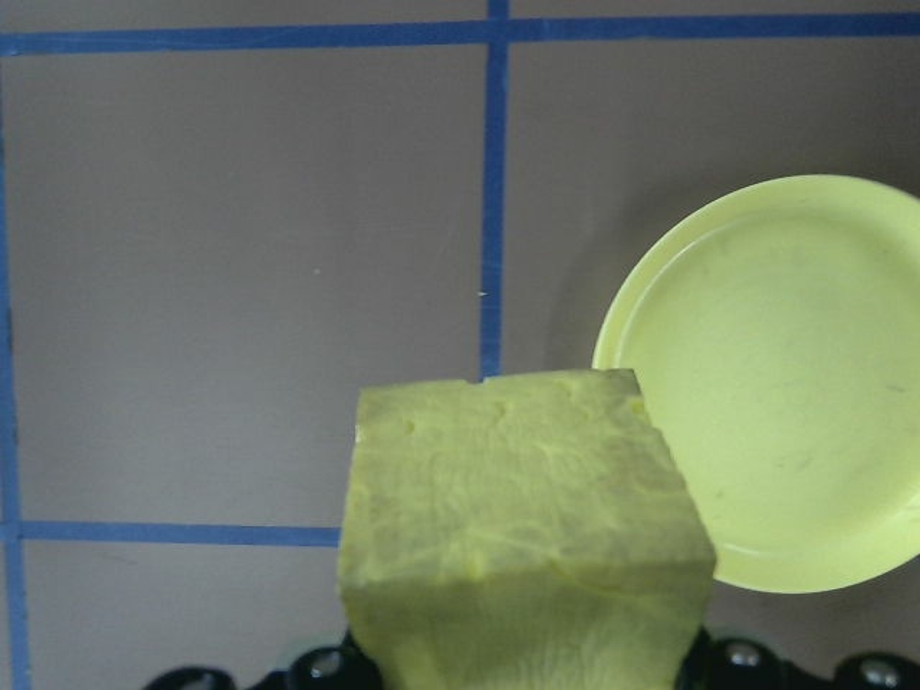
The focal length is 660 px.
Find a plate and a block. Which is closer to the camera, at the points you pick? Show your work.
Plate: at (784, 390), depth ≈ 30.9 cm
Block: at (523, 523), depth ≈ 10.9 cm
Comparison: 10.9 < 30.9
Closer: block
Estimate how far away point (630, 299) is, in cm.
30.1
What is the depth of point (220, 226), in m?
0.317
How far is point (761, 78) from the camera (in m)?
0.297
